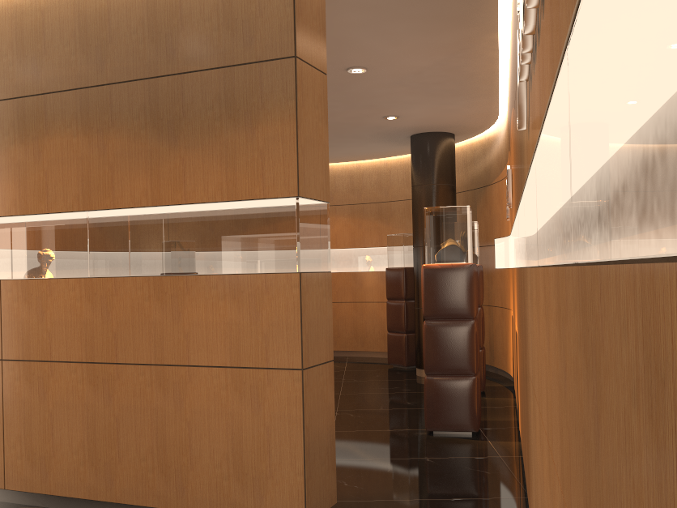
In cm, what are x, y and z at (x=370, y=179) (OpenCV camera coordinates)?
(54, -125, 1210)

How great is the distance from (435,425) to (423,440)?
8.7 inches

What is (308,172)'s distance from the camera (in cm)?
395

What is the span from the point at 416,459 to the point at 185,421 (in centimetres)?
209

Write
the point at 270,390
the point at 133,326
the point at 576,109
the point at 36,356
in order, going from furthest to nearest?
1. the point at 36,356
2. the point at 133,326
3. the point at 270,390
4. the point at 576,109

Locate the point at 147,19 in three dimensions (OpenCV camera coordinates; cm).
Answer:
(-111, -136, 424)

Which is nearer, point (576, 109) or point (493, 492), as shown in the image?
point (576, 109)

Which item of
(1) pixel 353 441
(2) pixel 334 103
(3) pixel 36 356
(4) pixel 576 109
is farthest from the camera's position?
(2) pixel 334 103

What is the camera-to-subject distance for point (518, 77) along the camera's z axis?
2635mm

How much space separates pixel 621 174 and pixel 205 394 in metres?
3.55

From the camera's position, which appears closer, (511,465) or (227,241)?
(227,241)

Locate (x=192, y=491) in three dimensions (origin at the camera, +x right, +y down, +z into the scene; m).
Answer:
(-0.83, 1.35, 4.07)

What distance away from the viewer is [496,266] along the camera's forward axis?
31.6ft

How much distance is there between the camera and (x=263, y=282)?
3.91 metres

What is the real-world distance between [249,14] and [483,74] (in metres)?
3.51

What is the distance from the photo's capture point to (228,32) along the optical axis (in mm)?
4017

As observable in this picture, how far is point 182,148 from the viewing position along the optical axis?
4.13 meters

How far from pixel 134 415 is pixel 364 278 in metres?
8.08

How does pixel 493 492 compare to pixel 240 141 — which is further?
pixel 493 492

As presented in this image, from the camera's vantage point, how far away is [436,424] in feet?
20.4

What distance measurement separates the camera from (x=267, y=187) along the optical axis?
3.91 meters

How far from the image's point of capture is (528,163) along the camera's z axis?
3.00 meters

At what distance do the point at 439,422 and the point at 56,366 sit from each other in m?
3.24
